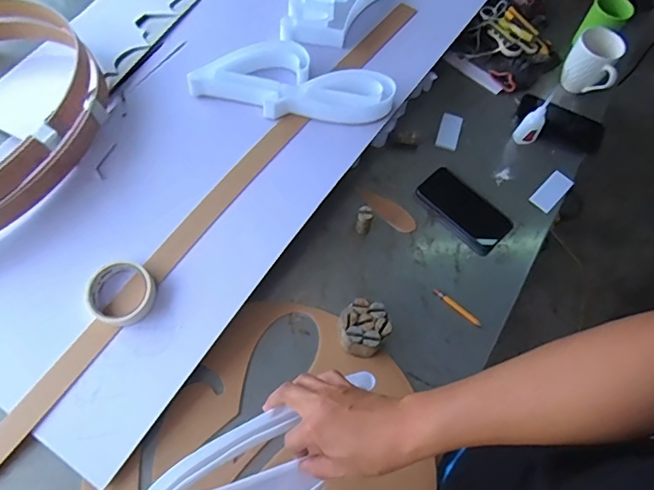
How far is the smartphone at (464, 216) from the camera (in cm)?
84.0
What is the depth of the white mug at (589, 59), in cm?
94.5
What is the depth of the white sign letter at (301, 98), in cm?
84.3
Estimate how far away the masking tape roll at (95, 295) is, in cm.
68.2
